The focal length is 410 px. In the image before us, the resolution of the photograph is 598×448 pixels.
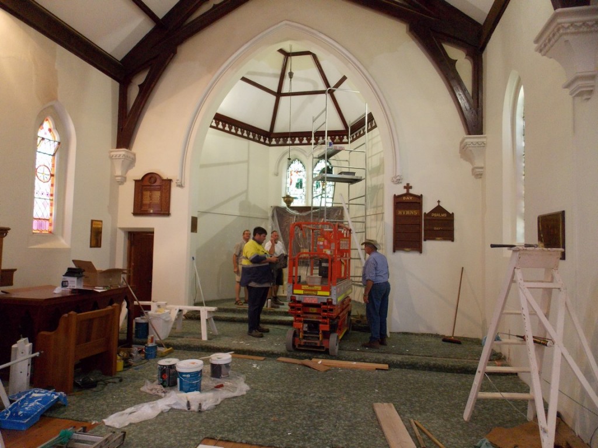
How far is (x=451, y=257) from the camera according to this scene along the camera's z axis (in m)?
6.72

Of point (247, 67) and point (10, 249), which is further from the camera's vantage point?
point (247, 67)

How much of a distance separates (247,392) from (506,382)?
9.58 ft

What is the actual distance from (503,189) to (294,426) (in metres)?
4.13

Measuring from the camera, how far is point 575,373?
268 cm

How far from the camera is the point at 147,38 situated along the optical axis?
7922 millimetres

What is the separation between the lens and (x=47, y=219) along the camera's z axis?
21.9ft

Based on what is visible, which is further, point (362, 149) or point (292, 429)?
point (362, 149)

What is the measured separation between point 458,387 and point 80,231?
6.38m

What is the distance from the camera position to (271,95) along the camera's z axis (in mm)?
10852

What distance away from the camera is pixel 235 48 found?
7801mm

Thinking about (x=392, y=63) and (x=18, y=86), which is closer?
(x=18, y=86)

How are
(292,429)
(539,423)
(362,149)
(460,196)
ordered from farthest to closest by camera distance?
(362,149) → (460,196) → (292,429) → (539,423)

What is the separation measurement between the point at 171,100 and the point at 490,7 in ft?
18.9

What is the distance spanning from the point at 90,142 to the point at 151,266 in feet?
8.84

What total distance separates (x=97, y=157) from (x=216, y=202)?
305 cm

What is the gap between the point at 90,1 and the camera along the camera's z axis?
21.0 feet

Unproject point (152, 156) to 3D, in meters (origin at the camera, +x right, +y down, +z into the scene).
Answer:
(-2.89, -1.33, 8.04)

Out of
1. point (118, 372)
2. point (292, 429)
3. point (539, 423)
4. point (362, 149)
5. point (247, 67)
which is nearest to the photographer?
point (539, 423)

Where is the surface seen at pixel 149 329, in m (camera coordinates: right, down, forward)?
(-2.15, 1.52, 5.88)

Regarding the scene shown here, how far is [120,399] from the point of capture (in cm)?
392

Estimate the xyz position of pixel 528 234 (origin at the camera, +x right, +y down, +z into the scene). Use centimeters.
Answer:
(254, 12, 450)

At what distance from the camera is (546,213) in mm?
4020
